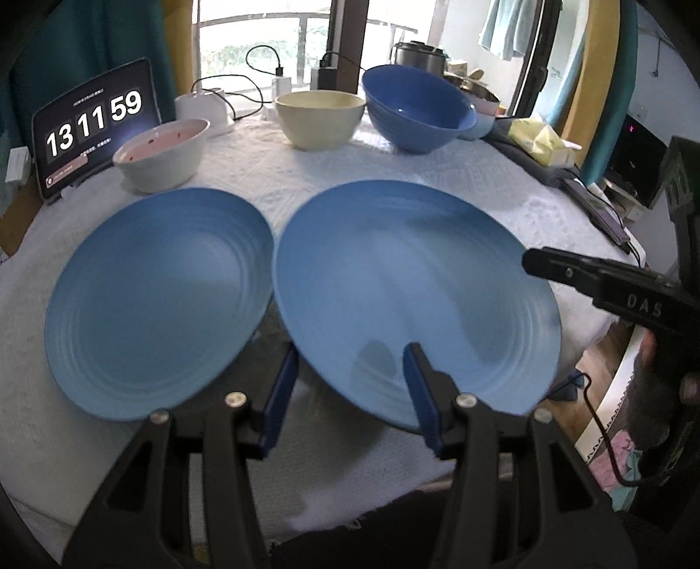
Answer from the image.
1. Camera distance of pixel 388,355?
Roughly 14 cm.
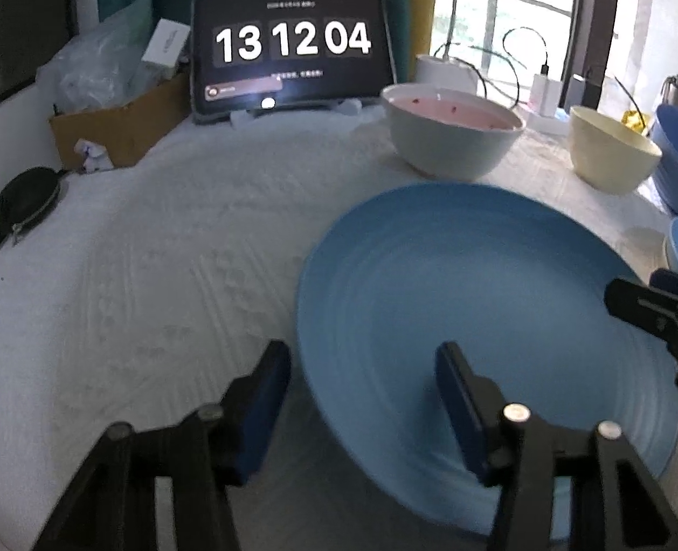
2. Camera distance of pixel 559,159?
Roughly 30 cm.
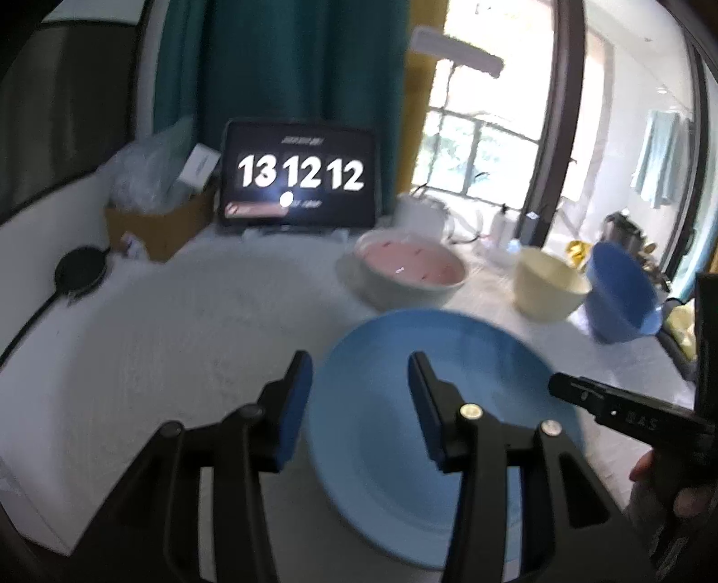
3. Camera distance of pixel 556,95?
Roughly 40 cm.
